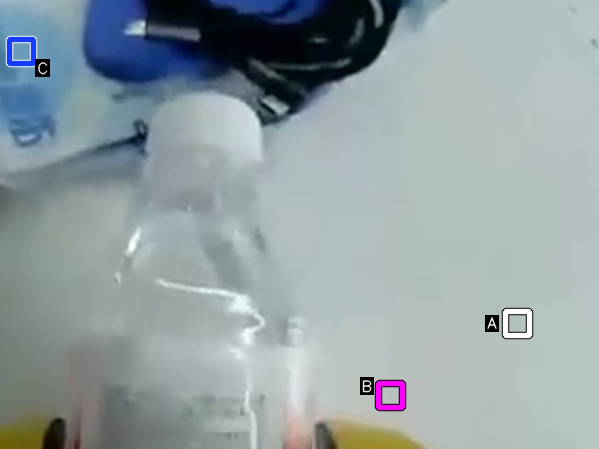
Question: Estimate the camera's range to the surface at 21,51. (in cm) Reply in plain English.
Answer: Approximately 13.2 cm.

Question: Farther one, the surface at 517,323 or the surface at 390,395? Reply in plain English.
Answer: The surface at 517,323, by depth.

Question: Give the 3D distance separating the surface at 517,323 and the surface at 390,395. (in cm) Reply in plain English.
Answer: roughly 6.6 cm

